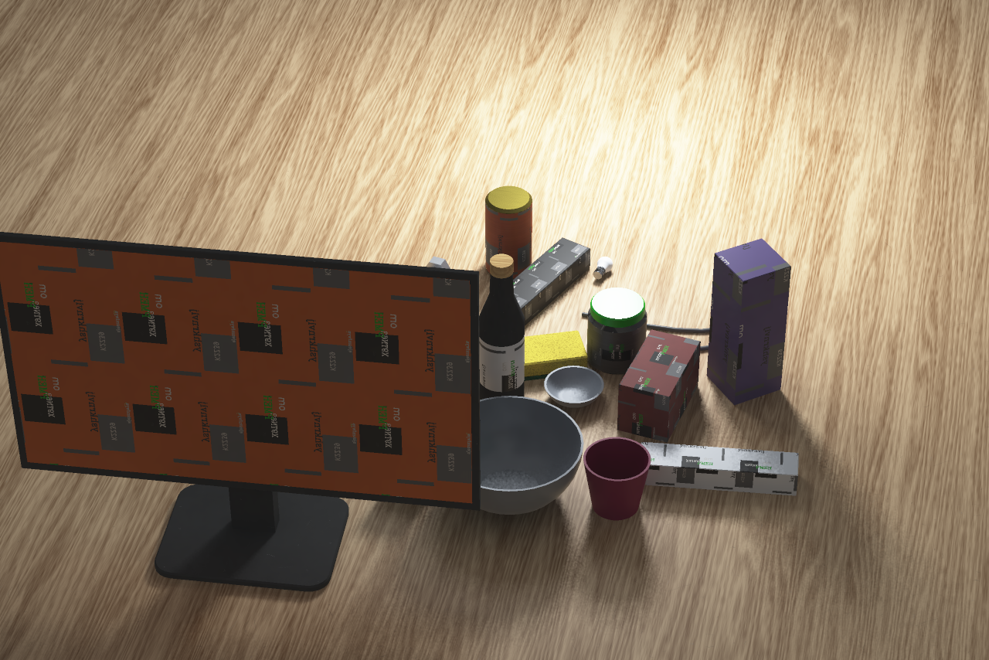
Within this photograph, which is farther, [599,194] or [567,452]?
[599,194]

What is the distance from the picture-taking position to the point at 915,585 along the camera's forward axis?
3.075m

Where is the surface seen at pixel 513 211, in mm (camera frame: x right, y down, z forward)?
(26, -165, 3500)

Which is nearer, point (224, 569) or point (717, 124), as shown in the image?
point (224, 569)

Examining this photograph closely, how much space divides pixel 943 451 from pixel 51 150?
1.447m

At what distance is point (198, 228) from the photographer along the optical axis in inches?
144.78

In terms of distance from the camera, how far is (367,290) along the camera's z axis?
113.15 inches

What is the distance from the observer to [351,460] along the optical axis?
9.954 feet

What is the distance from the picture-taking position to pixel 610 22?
4141mm

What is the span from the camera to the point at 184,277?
2.900m

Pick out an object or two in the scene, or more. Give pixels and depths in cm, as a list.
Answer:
- bottle (501, 335): 325.3 cm
- bowl (573, 386): 337.7 cm

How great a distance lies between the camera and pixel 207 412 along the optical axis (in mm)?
3020

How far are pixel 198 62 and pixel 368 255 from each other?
0.604 m

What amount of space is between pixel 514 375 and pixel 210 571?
1.613 feet

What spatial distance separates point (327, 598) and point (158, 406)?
0.310 meters

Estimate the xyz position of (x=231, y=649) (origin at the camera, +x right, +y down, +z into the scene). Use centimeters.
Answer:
(-31.2, 37.9, 299.0)

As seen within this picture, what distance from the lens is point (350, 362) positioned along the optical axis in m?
2.942

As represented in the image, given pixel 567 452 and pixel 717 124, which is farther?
pixel 717 124
